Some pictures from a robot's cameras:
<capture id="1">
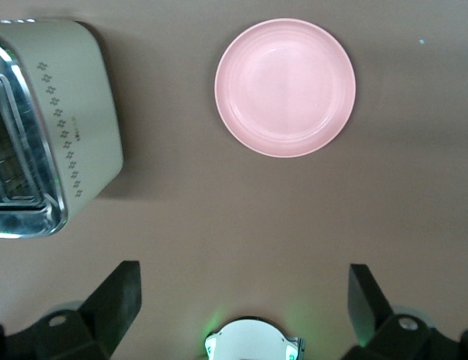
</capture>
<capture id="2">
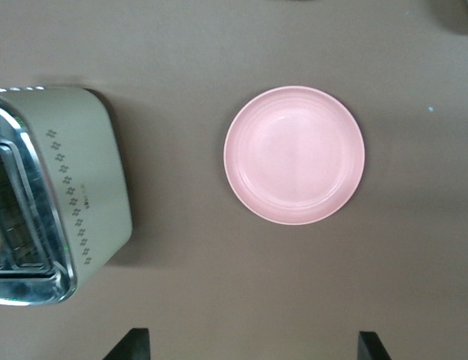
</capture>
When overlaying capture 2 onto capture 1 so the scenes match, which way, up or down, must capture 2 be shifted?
up
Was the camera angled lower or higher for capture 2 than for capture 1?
higher
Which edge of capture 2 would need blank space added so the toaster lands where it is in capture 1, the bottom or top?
bottom
